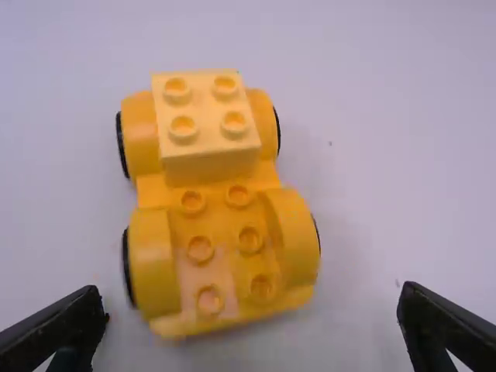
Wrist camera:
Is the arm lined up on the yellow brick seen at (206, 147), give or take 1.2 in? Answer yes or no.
No
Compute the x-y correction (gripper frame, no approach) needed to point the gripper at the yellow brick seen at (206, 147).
Left: 0.6 in, up: 1.7 in
